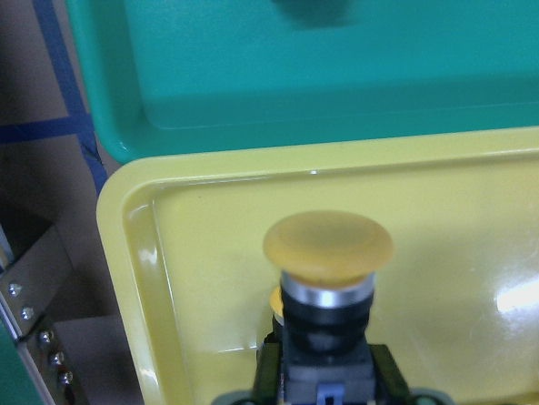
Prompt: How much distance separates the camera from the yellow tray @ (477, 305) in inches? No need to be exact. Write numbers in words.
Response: twelve inches

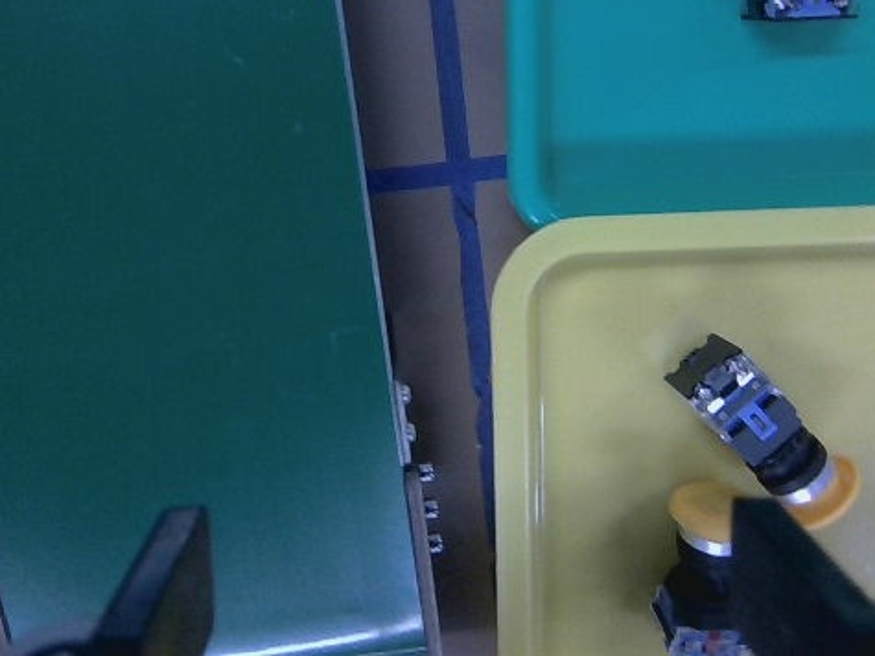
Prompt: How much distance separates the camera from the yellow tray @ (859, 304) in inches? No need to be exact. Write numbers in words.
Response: fourteen inches

